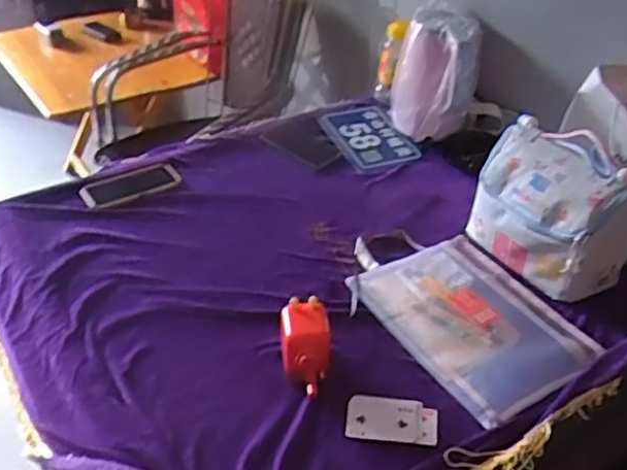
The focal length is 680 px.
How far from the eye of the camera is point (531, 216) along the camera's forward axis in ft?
3.241

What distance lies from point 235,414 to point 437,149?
2.386ft

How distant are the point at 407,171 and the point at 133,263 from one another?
541mm

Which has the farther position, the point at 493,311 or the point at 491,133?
the point at 491,133

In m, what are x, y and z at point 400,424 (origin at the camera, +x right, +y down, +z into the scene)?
(0.111, 0.240, 0.856)

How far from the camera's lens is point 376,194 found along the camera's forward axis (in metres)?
1.242

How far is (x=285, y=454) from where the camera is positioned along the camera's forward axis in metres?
0.815

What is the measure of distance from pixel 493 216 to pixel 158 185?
0.607m

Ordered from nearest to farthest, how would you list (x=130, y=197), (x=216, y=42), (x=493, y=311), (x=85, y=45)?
(x=493, y=311)
(x=130, y=197)
(x=216, y=42)
(x=85, y=45)

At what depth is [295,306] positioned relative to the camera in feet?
2.872

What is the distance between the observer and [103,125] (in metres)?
2.060

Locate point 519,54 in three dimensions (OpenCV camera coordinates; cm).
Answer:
(39.9, -35.1, 129.8)

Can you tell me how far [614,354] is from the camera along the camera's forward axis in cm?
91.2

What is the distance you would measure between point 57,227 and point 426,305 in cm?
61.3

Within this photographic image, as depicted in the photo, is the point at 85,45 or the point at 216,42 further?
the point at 85,45

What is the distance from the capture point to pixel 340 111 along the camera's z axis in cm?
148.1

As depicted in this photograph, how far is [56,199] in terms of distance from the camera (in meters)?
1.215

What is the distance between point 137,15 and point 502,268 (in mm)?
1940

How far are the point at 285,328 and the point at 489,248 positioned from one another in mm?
414

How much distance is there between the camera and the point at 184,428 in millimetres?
830

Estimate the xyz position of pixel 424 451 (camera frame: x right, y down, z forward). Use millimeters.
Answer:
(135, 264, 819)

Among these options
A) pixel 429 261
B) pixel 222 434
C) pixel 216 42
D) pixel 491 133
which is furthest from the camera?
pixel 216 42

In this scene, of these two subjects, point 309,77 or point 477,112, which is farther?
point 309,77
